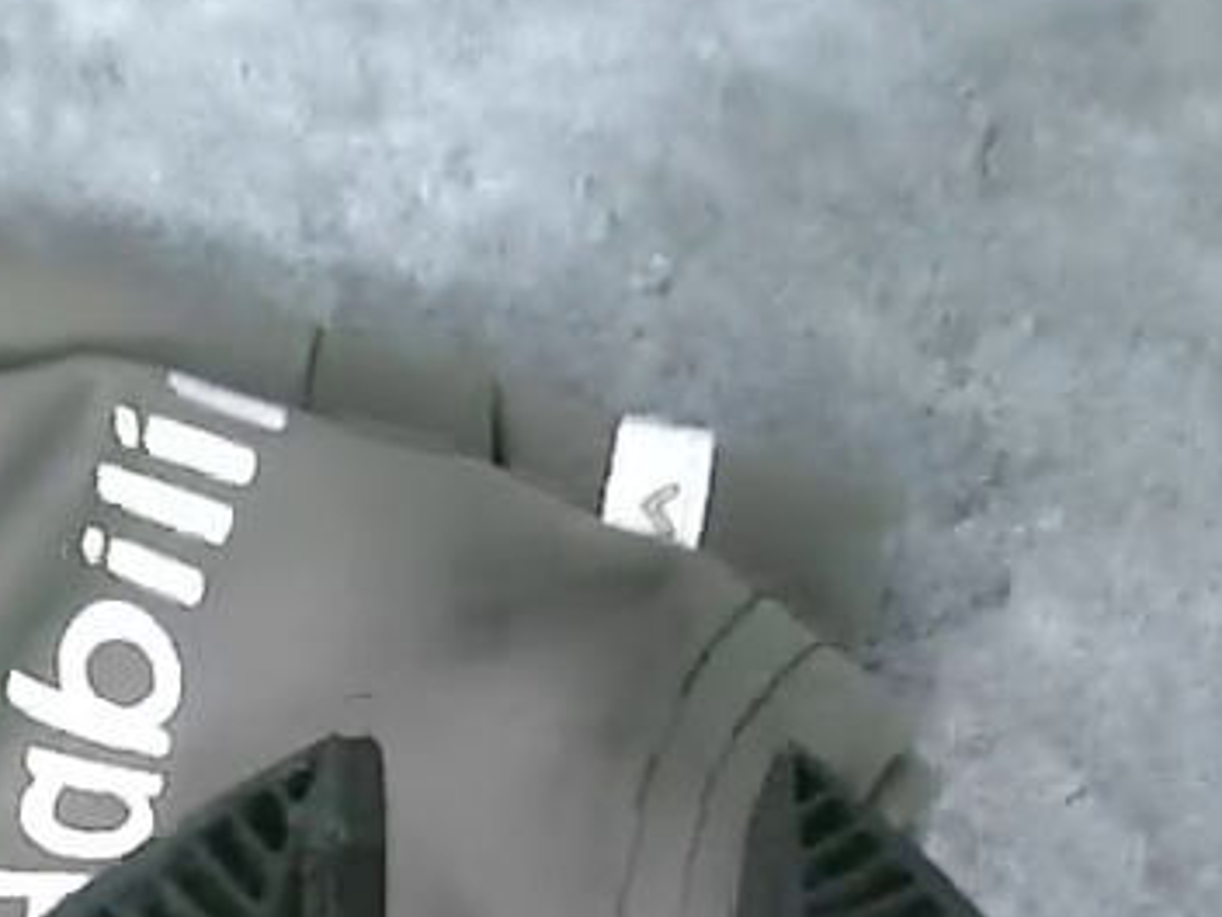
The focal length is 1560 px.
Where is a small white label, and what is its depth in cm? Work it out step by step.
Pixel: (654, 481)
Edge pixels: (610, 472), (709, 489)
Span in pixels = sqrt((709 - 610)**2 + (489 - 472)**2) = 100 px
Real span ~ 1.1 cm
Depth = focal length * real span / span in pixels = 1560 * 1.1 / 100 = 17.2 cm
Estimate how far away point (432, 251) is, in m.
0.17
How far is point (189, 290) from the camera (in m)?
0.17
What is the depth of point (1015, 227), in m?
0.17
